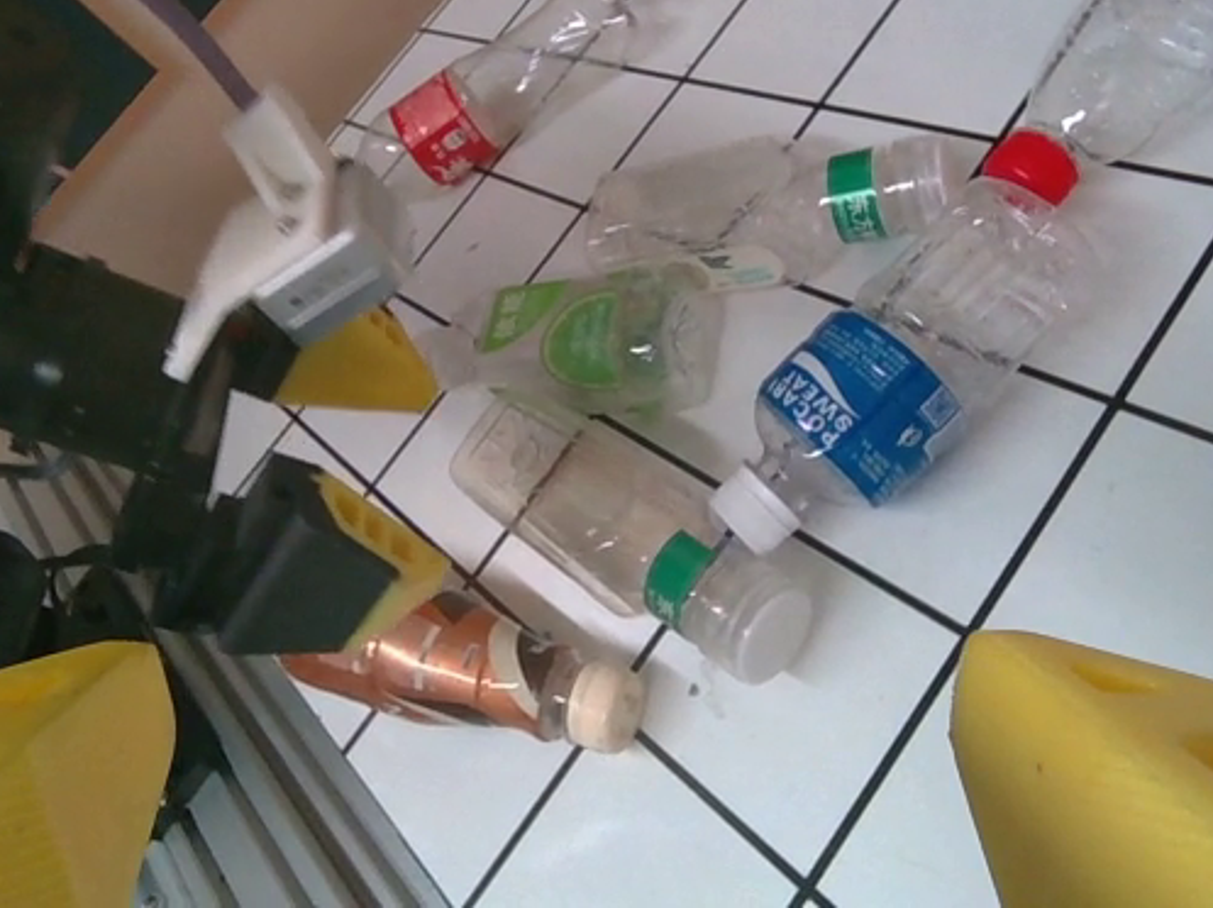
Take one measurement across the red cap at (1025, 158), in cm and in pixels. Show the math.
Actual size: about 3.2 cm
Opposite edges: (996, 146), (1077, 182)
Size in the image = sqrt((1077 - 996)^2 + (182 - 146)^2) = 89 px
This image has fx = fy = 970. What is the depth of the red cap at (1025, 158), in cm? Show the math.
Distance = focal length * actual size / size in the image = 970 * 3.2 / 89 = 34.9 cm
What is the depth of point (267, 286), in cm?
26.3
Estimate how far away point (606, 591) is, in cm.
41.5
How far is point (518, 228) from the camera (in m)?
0.585
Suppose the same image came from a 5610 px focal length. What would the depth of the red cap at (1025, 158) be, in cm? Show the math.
Distance = focal length * actual size / size in the image = 5610 * 3.2 / 89 = 201.7 cm
